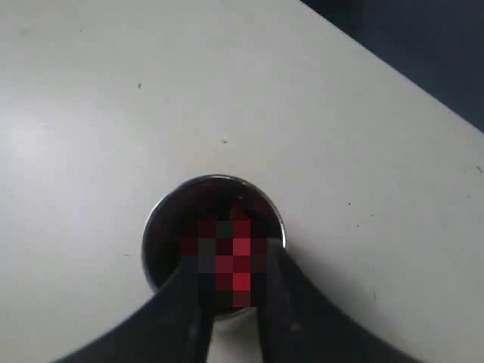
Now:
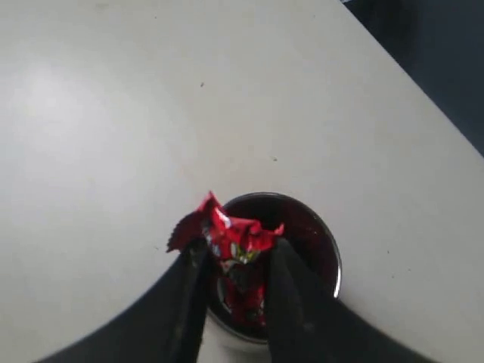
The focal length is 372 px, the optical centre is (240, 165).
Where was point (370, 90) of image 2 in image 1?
[303, 52]
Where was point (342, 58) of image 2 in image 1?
[271, 27]
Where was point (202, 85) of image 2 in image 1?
[139, 85]
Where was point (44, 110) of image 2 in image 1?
out of view
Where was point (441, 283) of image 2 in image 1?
[405, 221]
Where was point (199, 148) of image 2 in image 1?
[149, 149]
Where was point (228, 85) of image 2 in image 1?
[164, 81]
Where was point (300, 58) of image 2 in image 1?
[230, 37]
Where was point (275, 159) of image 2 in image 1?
[225, 142]
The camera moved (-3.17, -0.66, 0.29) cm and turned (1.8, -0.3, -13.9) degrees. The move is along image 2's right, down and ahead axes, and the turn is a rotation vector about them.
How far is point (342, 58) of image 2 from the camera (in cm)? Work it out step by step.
Match in image 1: (271, 27)
Lens distortion: small
Without the rotation = (271, 27) rotated by (-1.8, 0.3, 13.9) degrees = (303, 51)
Disparity in x = 303 - 342 = -39 px
Pixels from centre = 303 - 240 = 63 px
Depth = (focal length × move right - pixels from centre × move ahead) / disparity = (372 × (-3.17) - 63 × 0.29) / (-39) = (-1179.24 - 18.27) / (-39) = -1197.51 / (-39) = 30.7 cm
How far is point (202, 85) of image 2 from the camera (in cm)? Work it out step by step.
Match in image 1: (139, 85)
Lens distortion: small
Without the rotation = (139, 85) rotated by (-1.8, 0.3, 13.9) degrees = (162, 76)
Disparity in x = 162 - 202 = -40 px
Pixels from centre = 162 - 240 = -78 px
Depth = (focal length × move right - pixels from centre × move ahead) / disparity = (372 × (-3.17) - (-78) × 0.29) / (-40) = (-1179.24 - (-22.62)) / (-40) = -1156.62 / (-40) = 28.9 cm
